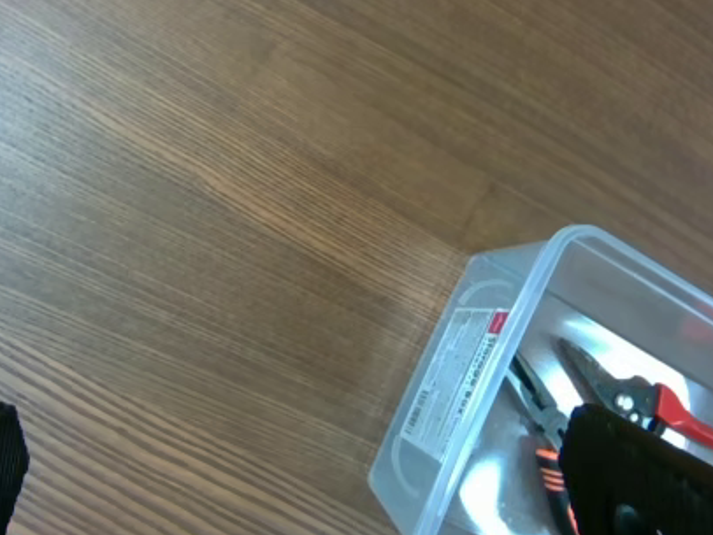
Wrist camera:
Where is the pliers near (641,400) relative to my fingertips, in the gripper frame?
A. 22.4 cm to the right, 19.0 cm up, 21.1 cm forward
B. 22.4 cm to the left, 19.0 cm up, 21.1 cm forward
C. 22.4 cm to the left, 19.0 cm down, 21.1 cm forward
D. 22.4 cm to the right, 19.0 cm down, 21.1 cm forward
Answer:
D
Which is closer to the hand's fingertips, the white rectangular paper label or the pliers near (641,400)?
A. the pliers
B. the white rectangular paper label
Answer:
B
